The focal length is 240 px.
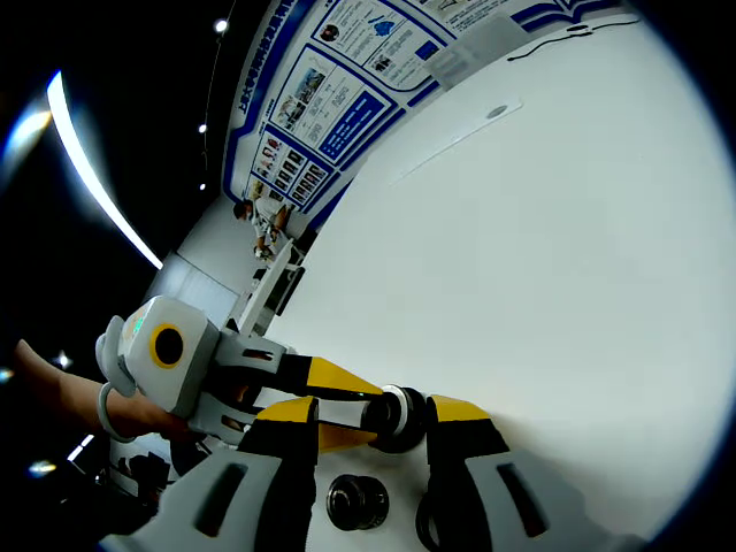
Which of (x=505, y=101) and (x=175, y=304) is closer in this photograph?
(x=175, y=304)

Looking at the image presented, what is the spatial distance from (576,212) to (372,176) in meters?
0.654

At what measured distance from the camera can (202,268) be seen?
12.083 feet

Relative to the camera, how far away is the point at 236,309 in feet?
12.443

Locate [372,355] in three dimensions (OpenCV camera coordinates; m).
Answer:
(0.000, 0.062, 0.206)

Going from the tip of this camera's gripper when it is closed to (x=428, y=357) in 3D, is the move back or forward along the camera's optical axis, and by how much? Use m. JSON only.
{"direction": "forward", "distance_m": 0.029}

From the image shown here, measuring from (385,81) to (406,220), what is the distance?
80.01 inches

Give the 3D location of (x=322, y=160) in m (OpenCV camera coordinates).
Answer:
(-0.589, -1.463, 2.573)

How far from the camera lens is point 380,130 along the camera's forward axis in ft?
6.644

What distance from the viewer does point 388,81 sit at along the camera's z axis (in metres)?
1.517

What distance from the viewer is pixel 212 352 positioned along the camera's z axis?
0.466 ft

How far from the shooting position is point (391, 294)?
9.28 inches

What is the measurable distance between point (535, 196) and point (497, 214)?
37 millimetres

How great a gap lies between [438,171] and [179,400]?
0.379 meters

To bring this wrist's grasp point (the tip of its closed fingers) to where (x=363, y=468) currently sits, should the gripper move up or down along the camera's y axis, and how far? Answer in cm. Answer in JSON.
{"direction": "down", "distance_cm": 6.6}

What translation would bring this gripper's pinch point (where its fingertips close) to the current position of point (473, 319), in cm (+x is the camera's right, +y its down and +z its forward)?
(5.9, -4.0, 1.7)

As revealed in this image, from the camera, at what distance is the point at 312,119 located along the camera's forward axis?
6.758ft

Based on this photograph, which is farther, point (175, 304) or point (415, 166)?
point (415, 166)

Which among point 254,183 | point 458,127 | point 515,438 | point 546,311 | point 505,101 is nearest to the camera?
point 515,438

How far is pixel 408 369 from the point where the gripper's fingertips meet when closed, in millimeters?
43

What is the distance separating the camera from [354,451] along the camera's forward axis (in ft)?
0.496

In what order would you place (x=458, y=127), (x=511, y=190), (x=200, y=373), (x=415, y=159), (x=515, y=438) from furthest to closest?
1. (x=415, y=159)
2. (x=458, y=127)
3. (x=511, y=190)
4. (x=200, y=373)
5. (x=515, y=438)

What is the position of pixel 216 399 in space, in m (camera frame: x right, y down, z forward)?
(-0.105, 0.077, 0.126)

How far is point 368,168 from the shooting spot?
851 mm

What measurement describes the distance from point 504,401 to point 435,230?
18.0cm

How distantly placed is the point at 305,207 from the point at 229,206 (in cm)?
187.0

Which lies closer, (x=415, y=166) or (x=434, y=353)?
(x=434, y=353)
